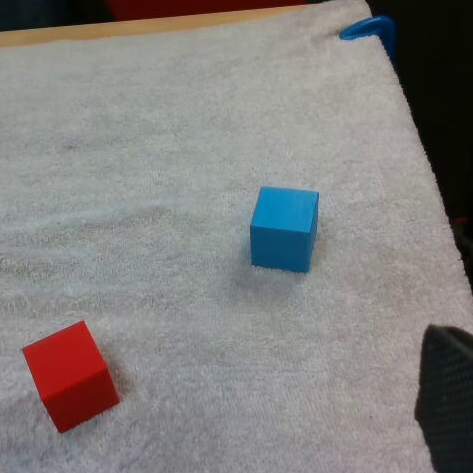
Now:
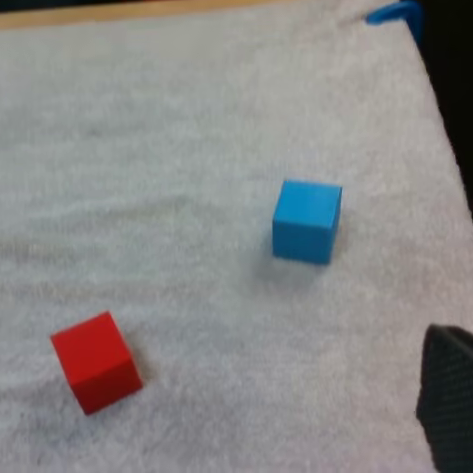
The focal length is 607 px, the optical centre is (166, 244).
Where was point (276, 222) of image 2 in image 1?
[254, 228]
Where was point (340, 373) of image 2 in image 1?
[322, 380]
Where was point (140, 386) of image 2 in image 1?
[117, 400]
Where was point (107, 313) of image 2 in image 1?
[82, 323]
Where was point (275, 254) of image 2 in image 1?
[253, 262]
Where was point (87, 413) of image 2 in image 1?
[61, 430]
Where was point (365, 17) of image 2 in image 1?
[339, 33]
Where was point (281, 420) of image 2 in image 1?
[263, 430]
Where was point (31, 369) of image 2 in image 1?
[3, 385]
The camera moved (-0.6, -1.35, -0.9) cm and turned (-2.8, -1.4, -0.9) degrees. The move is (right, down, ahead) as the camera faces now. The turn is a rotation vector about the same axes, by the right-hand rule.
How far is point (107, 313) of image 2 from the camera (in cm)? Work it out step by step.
Match in image 1: (82, 323)
Lens distortion: small
Corrected for the turn = (82, 323) rotated by (2.8, 1.4, 0.9) degrees = (96, 292)
Parallax in y = 292 - 313 = -21 px
Pixels from centre = 292 - 244 = 48 px
Depth = (focal length * move down - pixels from centre * move ahead) / parallax = (607 * (-1.35) - 48 * (-0.9)) / (-21) = (-819.45 - (-43.2)) / (-21) = -776.25 / (-21) = 37.0 cm
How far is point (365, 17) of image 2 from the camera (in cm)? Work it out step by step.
Match in image 1: (339, 33)
Lens distortion: small
Corrected for the turn = (339, 33) rotated by (2.8, 1.4, 0.9) degrees = (362, 0)
Parallax in y = 0 - 17 = -17 px
Pixels from centre = 0 - 244 = -244 px
Depth = (focal length * move down - pixels from centre * move ahead) / parallax = (607 * (-1.35) - (-244) * (-0.9)) / (-17) = (-819.45 - 219.6) / (-17) = -1039.05 / (-17) = 61.1 cm
